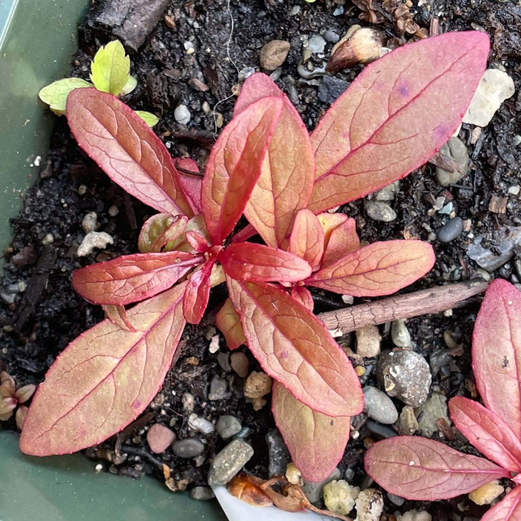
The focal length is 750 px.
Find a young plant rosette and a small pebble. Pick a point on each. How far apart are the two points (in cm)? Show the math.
Young plant rosette: at (254, 272), depth ≈ 9.1 cm
Small pebble: at (229, 461), depth ≈ 10.6 cm
Offset across the image ≈ 2.7 cm
Depth offset = 10.6 - 9.1 = 1.5 cm
Distance = √(offset across the image² + depth offset²) = √(2.7² + 1.5²) = 3.1 cm
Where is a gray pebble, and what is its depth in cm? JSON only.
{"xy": [405, 376], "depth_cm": 10.7}
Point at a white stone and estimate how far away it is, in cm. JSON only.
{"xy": [489, 97], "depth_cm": 10.9}
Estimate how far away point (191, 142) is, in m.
0.110
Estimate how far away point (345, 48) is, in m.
0.109
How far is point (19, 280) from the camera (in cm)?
10.8
